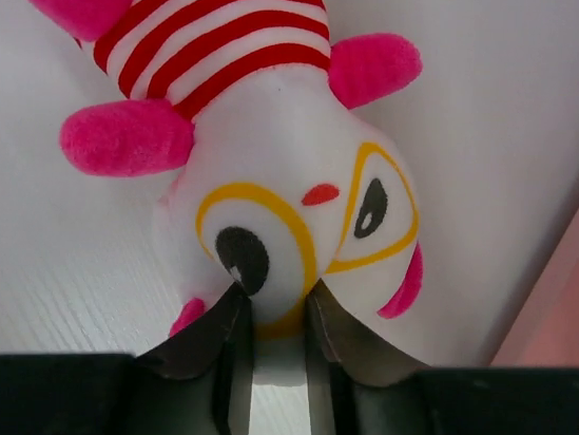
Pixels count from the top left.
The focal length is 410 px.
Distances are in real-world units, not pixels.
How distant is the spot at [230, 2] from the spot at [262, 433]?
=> 20.1 centimetres.
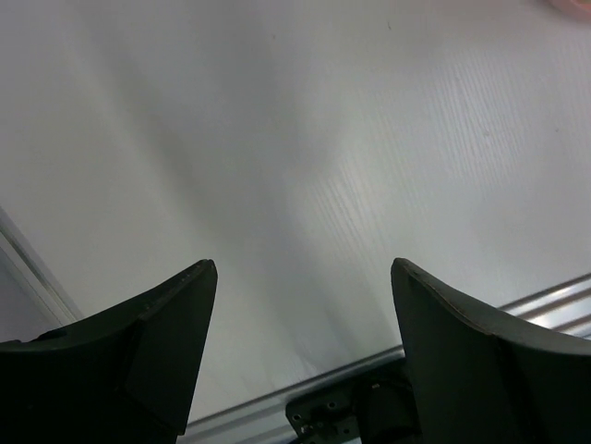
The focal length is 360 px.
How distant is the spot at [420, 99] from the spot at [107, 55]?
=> 24.0 centimetres.
